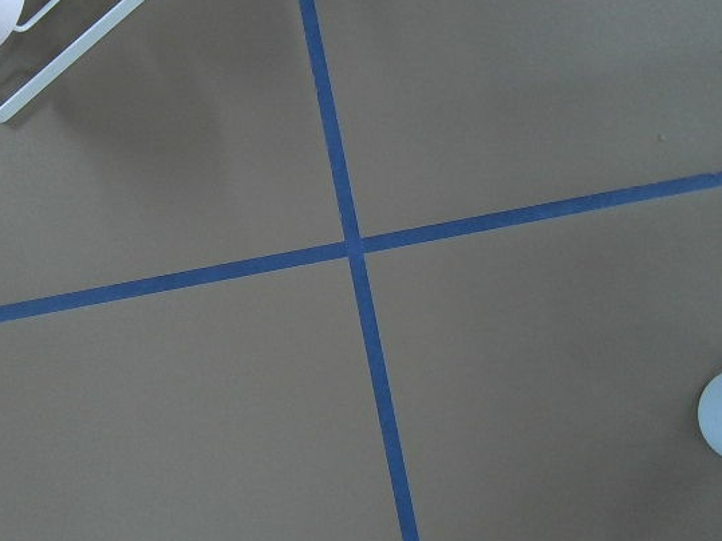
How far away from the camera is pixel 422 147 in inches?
15.69

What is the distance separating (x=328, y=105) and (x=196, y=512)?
26.8cm

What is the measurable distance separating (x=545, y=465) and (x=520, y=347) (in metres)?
0.074

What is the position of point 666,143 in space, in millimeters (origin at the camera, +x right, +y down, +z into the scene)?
(195, -81, 405)

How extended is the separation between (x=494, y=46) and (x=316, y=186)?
14.6 cm

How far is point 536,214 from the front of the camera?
399 mm

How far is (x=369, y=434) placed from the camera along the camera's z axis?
387mm

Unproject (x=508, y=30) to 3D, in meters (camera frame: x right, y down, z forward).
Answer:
(0.095, -0.155, 0.405)

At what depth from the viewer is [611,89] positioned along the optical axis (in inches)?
15.98

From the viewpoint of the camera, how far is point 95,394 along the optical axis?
0.381m

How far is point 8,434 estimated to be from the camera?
37.8cm

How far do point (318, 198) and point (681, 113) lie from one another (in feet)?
0.785

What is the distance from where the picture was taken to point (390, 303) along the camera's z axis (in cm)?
39.2

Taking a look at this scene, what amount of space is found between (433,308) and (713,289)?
177 mm

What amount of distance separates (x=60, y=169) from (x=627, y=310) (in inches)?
14.50

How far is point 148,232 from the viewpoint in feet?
1.274

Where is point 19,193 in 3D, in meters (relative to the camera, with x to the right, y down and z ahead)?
(-0.216, -0.049, 0.386)

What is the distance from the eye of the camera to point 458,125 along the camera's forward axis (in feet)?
1.314
